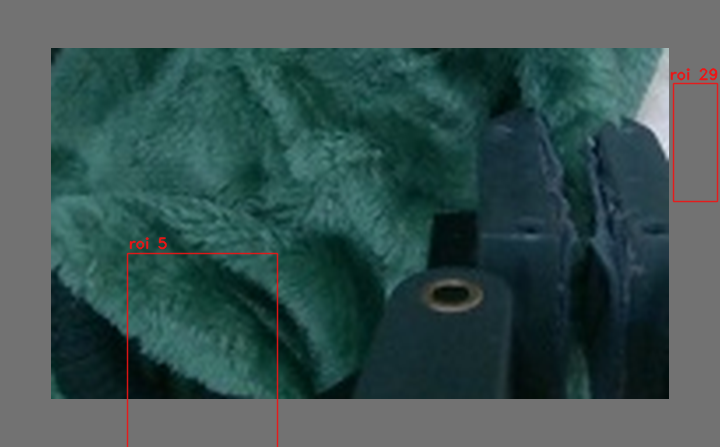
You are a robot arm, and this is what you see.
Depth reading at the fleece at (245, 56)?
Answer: about 116 millimeters
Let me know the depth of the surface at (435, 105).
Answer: about 109 millimeters
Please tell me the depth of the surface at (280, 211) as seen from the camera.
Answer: about 109 millimeters
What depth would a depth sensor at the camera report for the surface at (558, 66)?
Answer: about 97 millimeters
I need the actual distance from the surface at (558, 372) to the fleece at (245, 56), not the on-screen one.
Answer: about 66 millimeters
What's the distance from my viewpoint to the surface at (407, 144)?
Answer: about 110 millimeters
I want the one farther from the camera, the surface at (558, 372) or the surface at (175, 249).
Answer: the surface at (175, 249)
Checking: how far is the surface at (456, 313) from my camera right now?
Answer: about 69 millimeters
